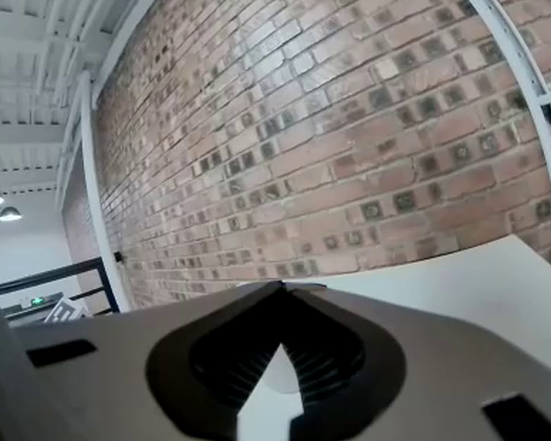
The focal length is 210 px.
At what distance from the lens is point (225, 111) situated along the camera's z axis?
66.2 cm

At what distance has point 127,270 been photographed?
159.6 cm

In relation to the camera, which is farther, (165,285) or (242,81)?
(165,285)

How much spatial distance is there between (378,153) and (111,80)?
196.7cm

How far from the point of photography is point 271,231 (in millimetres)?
671

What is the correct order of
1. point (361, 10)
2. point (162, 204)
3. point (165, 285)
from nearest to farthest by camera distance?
point (361, 10) → point (162, 204) → point (165, 285)

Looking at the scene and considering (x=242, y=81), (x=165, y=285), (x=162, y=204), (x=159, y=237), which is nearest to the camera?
(x=242, y=81)

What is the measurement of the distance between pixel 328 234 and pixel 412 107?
14.85 inches

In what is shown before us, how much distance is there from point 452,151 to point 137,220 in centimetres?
154.6

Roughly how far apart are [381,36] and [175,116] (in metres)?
0.844

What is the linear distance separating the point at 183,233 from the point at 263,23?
35.33 inches

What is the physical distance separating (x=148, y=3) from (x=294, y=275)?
68.02 inches

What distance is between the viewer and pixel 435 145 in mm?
376

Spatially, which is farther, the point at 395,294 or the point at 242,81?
the point at 242,81

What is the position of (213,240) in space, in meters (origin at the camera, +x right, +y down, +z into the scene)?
(-0.241, 0.081, 0.838)

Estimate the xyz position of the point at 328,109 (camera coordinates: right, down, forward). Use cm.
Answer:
(13.5, -27.5, 47.9)

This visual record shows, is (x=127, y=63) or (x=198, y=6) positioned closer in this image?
(x=198, y=6)

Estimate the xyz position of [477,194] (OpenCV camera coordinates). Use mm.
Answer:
(433, -35, 353)

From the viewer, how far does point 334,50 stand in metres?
0.423

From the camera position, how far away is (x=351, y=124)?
1.510 feet

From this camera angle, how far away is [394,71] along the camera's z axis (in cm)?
37.0

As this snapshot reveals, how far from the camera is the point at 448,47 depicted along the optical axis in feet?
0.947

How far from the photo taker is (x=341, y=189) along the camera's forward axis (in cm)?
51.9
